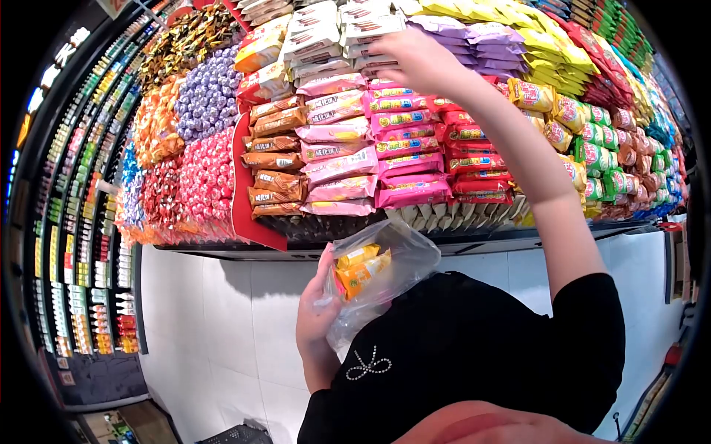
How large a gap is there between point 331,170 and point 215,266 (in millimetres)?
1869

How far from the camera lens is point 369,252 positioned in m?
0.535

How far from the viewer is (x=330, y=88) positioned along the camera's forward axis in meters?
0.369

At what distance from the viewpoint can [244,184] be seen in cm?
42.3

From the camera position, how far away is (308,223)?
1.561ft

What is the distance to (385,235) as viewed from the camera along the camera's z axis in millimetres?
798

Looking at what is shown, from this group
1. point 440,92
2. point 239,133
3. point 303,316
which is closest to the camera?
point 440,92

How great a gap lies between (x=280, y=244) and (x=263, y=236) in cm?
8.8

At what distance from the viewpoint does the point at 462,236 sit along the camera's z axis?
66.6 centimetres

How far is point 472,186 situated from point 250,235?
1.481 ft

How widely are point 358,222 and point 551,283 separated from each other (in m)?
0.383

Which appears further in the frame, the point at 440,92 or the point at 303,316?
the point at 303,316

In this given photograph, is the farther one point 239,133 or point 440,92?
point 239,133

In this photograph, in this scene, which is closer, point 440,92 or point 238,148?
point 440,92

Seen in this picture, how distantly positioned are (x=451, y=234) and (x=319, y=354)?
1.696 feet

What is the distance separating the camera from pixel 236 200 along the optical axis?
400 millimetres

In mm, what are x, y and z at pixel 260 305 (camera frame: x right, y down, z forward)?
(-727, 581, 1529)

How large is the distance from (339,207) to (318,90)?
0.755 ft

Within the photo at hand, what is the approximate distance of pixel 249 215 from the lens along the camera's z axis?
442 millimetres

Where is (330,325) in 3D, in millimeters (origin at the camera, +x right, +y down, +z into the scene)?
(-37, 135, 295)

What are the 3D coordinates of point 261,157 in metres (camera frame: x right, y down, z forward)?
(-0.184, -0.136, 0.398)

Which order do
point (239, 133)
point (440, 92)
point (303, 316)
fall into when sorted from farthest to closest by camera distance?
point (239, 133) > point (303, 316) > point (440, 92)

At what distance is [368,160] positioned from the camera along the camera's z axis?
14.52 inches
